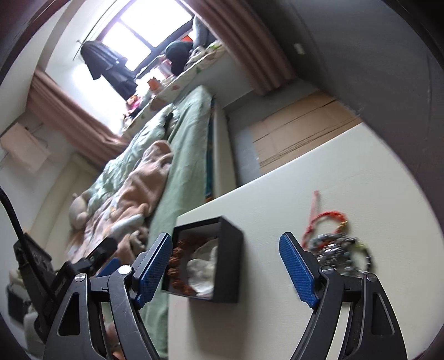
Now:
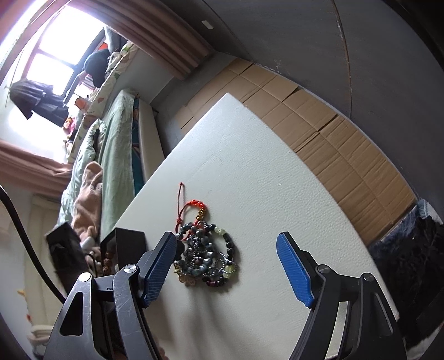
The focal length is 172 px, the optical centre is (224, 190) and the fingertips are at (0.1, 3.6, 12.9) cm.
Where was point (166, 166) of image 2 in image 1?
[292, 170]
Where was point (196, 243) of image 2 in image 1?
[336, 254]
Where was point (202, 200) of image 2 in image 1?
[344, 213]
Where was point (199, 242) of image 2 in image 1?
[341, 254]
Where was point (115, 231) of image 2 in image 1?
[221, 220]
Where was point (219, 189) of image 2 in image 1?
[365, 206]
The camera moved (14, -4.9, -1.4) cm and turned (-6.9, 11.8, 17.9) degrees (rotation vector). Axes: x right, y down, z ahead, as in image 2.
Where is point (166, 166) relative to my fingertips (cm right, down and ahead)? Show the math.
In image 1: (292, 170)
Lens distortion: too large to triangulate
Depth by eye ≈ 29.3 cm
Right of the camera ≈ -10.5 cm
Down from the camera ≈ -4.4 cm
From the fingertips = (right, down, depth) − fingertips = (-10.5, -4.4, 29.3) − (0.1, 3.6, 12.9) = (-10.6, -8.0, 16.4) cm
Between the fingers? no
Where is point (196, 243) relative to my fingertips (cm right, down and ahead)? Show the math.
In image 1: (336, 254)
Lens distortion: too large to triangulate
Depth by eye ≈ 19.5 cm
Right of the camera ≈ -3.4 cm
Down from the camera ≈ 6.3 cm
From the fingertips = (right, down, depth) − fingertips = (-3.4, 6.3, 19.5) − (0.1, 3.6, 12.9) = (-3.5, 2.7, 6.6) cm
Between the fingers? no
